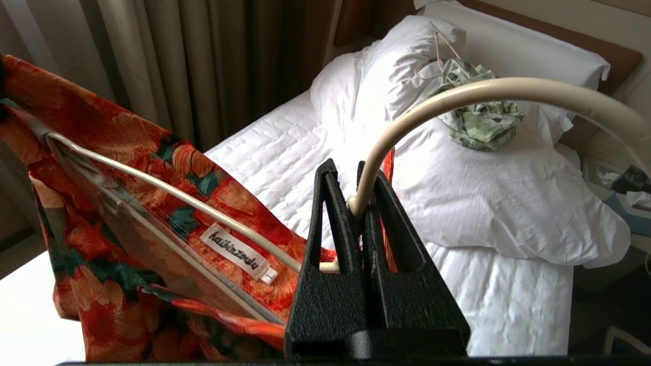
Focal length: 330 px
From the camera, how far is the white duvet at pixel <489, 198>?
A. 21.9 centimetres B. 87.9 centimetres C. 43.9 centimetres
B
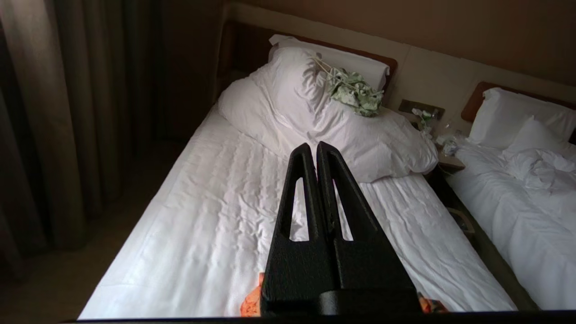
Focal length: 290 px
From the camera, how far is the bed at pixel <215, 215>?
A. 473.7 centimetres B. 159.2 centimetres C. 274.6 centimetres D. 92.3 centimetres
D
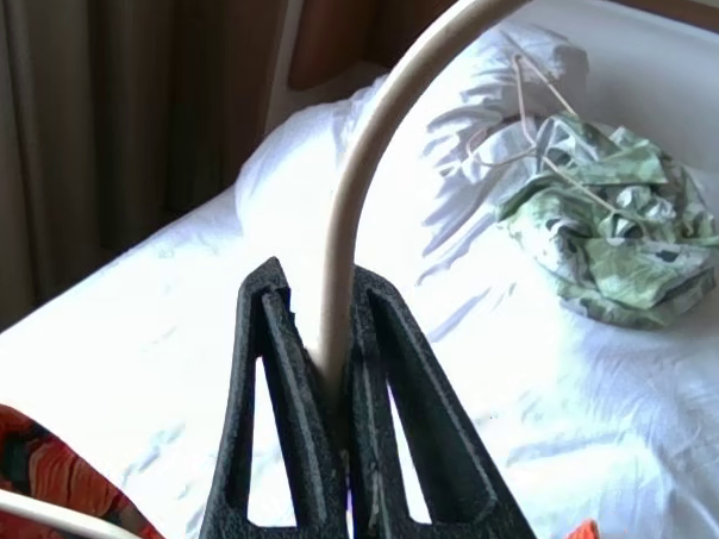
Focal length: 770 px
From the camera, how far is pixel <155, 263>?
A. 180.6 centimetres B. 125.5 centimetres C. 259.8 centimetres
B
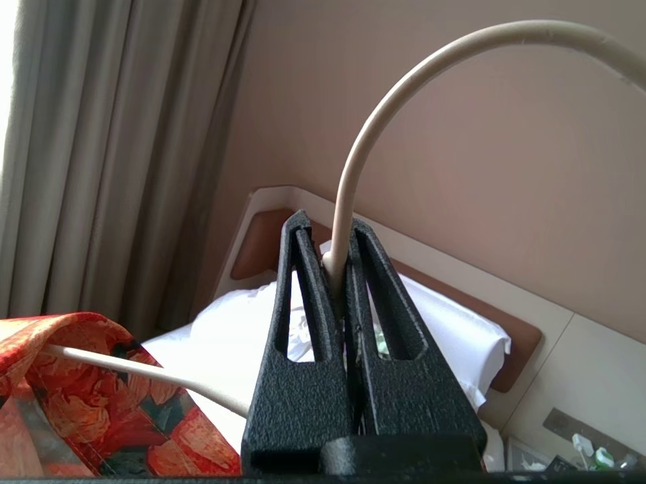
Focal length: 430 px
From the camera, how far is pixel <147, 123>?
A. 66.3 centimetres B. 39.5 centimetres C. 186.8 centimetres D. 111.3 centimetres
C
